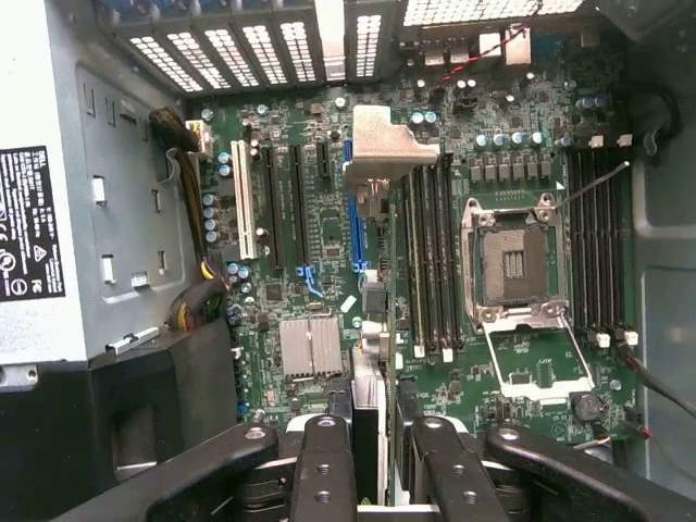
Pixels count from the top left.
how about the grey power supply box at [45, 219], is it farther than 8 centimeters from the camera
Answer in JSON.
=> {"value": true}
Estimate the distance from the camera to the open processor socket at [511, 255]. I need it in centimeters. Answer in JSON.
=> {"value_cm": 32.1}
Camera distance of the spot at pixel [230, 411], in centimeters? Answer in JSON.
=> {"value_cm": 29.4}
Is the spot at pixel [646, 149] or the spot at pixel [117, 280] the nearer one? Answer in JSON.
=> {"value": "spot at pixel [117, 280]"}
Which one is closer to the lens, the spot at pixel [651, 161] or the spot at pixel [200, 338], in this image? Answer in JSON.
=> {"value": "spot at pixel [200, 338]"}
For this image, determine the depth of the spot at pixel [331, 41]. I need it in centimeters. Answer in JSON.
=> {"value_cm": 25.1}
From the viewpoint of this shot, is the spot at pixel [47, 328] under 10 centimeters away? Answer in JSON.
=> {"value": false}
